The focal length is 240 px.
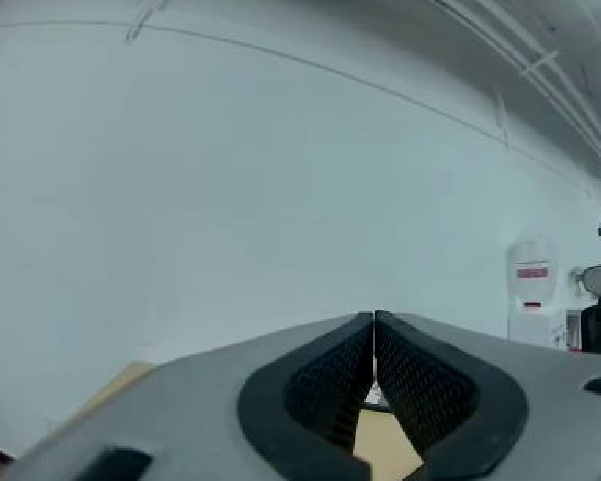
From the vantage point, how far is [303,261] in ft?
3.00

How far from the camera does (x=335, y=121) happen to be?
100.4 cm

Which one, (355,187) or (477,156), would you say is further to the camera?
(477,156)

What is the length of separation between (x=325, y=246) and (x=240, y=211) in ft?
1.13

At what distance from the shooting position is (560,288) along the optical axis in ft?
4.26

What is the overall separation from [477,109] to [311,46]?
133.8 centimetres

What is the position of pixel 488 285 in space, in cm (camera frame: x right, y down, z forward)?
(105.0, 30.7, 109.9)

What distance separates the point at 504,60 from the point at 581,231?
2.31m

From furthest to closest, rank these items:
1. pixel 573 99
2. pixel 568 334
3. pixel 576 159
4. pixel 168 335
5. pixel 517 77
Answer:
pixel 576 159, pixel 517 77, pixel 573 99, pixel 568 334, pixel 168 335

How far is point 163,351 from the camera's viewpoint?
78.7 centimetres

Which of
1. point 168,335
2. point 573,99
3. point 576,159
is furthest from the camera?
point 576,159

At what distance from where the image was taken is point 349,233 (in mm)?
961

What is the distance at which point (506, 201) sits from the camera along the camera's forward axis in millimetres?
1222

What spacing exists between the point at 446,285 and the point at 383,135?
827 mm

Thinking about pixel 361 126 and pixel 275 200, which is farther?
pixel 361 126

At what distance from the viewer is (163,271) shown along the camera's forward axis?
81.5 centimetres

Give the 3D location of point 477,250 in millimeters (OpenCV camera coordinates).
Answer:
(983, 95, 1107)

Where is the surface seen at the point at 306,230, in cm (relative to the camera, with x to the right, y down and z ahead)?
(2.3, -3.9, 92.8)

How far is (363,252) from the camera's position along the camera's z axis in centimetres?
96.5

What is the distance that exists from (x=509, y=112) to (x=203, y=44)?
2.45m

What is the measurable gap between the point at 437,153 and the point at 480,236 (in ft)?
1.86

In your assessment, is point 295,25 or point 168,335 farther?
point 295,25

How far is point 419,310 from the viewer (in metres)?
0.99
